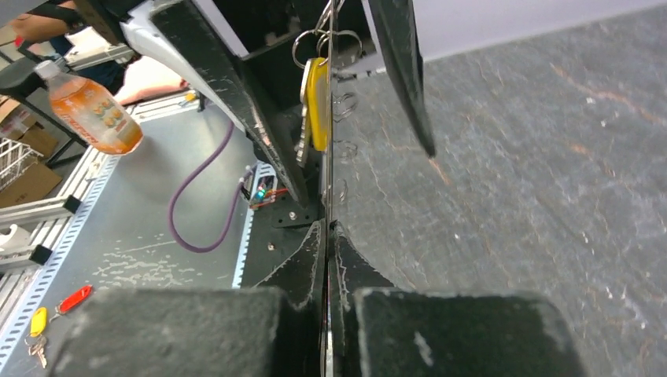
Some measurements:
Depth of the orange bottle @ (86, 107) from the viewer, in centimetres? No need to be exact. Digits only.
62

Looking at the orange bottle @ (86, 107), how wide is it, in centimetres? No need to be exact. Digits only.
10

